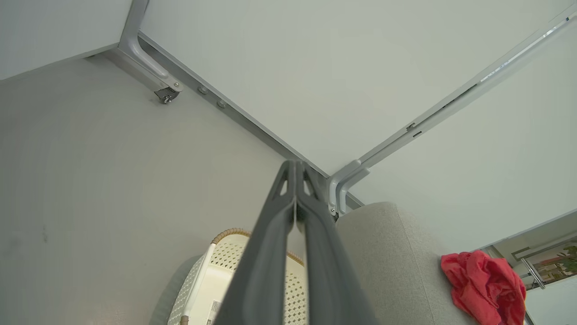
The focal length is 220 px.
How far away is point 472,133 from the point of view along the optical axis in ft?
2.737

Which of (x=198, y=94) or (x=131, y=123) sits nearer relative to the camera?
(x=131, y=123)

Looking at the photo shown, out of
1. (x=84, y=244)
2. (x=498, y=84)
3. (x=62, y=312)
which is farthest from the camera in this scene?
(x=498, y=84)

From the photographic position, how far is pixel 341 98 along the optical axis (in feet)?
2.610

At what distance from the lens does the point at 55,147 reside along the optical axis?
44.3 cm

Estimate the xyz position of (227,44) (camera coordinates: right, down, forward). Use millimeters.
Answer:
(-198, -365, 710)

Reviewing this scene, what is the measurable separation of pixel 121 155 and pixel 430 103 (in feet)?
3.176

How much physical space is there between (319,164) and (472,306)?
0.663 m

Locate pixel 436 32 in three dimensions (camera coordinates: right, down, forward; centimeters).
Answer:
(44.2, -37.3, 64.5)

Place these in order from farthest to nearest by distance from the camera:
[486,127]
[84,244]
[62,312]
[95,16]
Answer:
1. [486,127]
2. [95,16]
3. [84,244]
4. [62,312]

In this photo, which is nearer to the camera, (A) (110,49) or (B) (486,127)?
(A) (110,49)

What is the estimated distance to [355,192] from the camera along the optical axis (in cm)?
107.1

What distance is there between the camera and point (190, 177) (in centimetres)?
62.5

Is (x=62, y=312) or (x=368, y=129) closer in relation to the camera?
(x=62, y=312)

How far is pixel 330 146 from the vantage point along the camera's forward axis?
0.926m

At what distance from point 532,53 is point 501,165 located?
468 mm

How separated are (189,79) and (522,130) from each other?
4.198 feet

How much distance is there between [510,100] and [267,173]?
2.985 feet

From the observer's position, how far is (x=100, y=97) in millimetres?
573

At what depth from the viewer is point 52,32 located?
391mm

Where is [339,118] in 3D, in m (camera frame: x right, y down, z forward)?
(0.192, -0.146, 0.844)

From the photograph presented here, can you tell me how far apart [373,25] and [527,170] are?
0.947 metres

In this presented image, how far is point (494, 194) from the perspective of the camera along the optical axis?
3.309 feet
